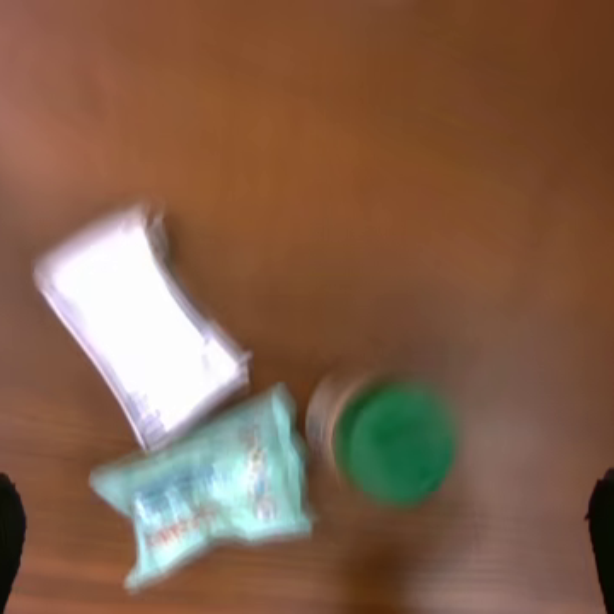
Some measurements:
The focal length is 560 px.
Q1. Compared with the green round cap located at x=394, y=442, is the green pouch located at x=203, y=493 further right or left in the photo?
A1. left

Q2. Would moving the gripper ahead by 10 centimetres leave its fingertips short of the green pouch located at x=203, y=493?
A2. Yes

